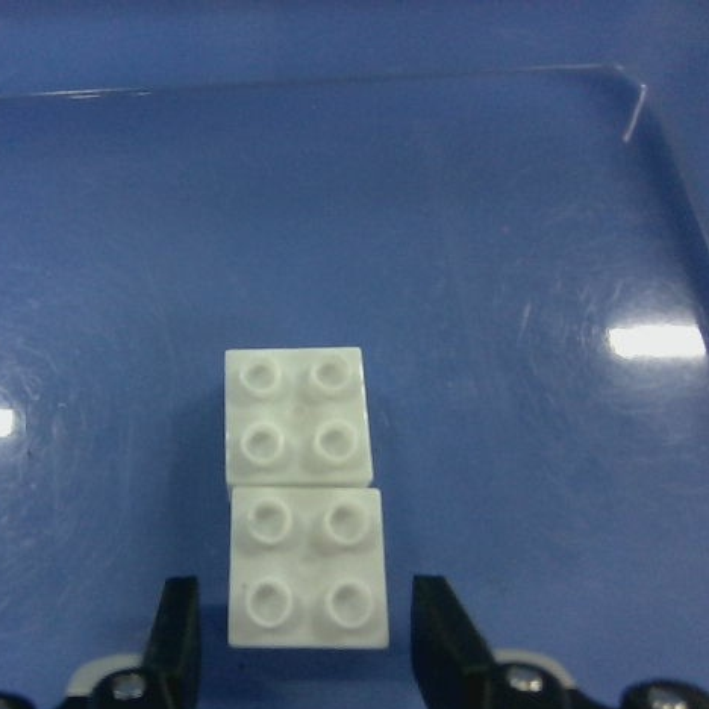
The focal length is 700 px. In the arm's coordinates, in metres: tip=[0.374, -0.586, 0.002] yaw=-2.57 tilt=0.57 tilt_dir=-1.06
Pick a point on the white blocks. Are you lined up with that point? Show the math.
White blocks: at (299, 497)
Where the gripper would land: (304, 617)
Offset right in the image ≈ -0.002 m
Offset up in the image ≈ 0.021 m
Image right, in the arm's axes = (cos(yaw), sin(yaw)) = (cos(-2.57), sin(-2.57)) = (-0.841, -0.541)
Image up, in the arm's axes = (-sin(yaw), cos(yaw)) = (0.541, -0.841)
Move = offset right × image right + offset up × image up = -0.002 × (-0.841, -0.541) + 0.021 × (0.541, -0.841) = (0.013, -0.017) m
Target = tip + move = (0.374, -0.586) + (0.013, -0.017) = (0.387, -0.603) m
Length of the move = √(0.013² + (-0.017)²) = 0.021 m
Lined up (within 0.02 m)? 0.021 ≥ 0.02, so no
